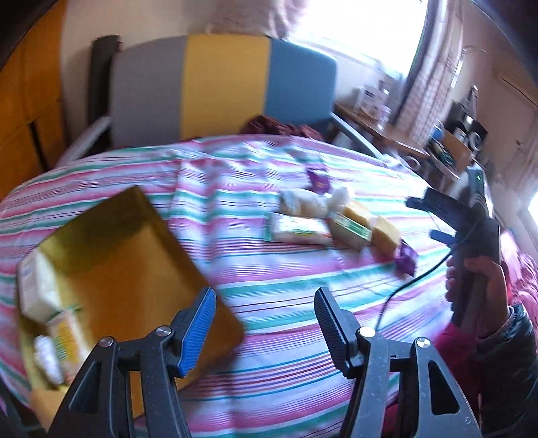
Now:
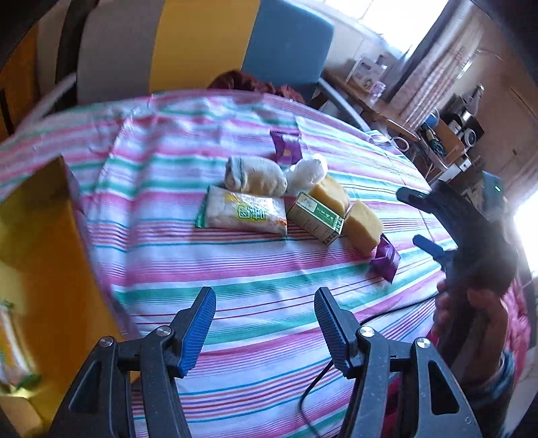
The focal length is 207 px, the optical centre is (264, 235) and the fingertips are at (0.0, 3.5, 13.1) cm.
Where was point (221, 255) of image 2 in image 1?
[285, 261]
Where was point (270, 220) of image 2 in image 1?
[318, 235]
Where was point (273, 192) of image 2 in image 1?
[317, 215]
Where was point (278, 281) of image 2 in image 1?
[329, 277]
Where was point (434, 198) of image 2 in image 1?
[429, 201]
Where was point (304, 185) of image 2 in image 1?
[337, 208]
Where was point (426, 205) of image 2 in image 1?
[424, 207]
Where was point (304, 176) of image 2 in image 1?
[337, 201]
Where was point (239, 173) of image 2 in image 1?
[291, 202]
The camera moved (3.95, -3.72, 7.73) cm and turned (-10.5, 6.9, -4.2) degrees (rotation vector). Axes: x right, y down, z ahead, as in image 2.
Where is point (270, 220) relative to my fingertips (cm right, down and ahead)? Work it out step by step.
Same point in image 1: (318, 235)
Lens distortion: small
With the camera's turn undone = (318, 235) rotated by (10.5, -6.9, 4.2) degrees = (294, 200)
Shift in x = 294 - 270 = 24 px
Pixels from centre = 294 - 264 = 30 px
Depth = (focal length * move right - pixels from centre * move ahead) / shift = (207 * 3.95 - 30 * 7.73) / 24 = (817.65 - 231.9) / 24 = 585.75 / 24 = 24.4 cm
Right of the camera = (x - centre x) * depth / focal length = (270 - 264) * 24.4 / 207 = 0.7 cm
Down from the camera = (y - centre y) * depth / focal length = (220 - 235) * 24.4 / 207 = -1.8 cm
Offset = (right, down, depth) - fingertips = (0.7, -1.8, 24.4) - (0.0, 3.5, 13.1) = (0.7, -5.3, 11.3) cm
Is that point where the fingertips would close? no
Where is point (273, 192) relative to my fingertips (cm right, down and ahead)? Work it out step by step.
Same point in image 1: (317, 215)
Lens distortion: too large to triangulate
Depth by eye ≈ 25.5 cm
Right of the camera = (x - centre x) * depth / focal length = (273 - 264) * 25.5 / 207 = 1.1 cm
Down from the camera = (y - centre y) * depth / focal length = (192 - 235) * 25.5 / 207 = -5.3 cm
Offset = (right, down, depth) - fingertips = (1.1, -5.3, 25.5) - (0.0, 3.5, 13.1) = (1.1, -8.8, 12.4) cm
Is that point where the fingertips would close? no
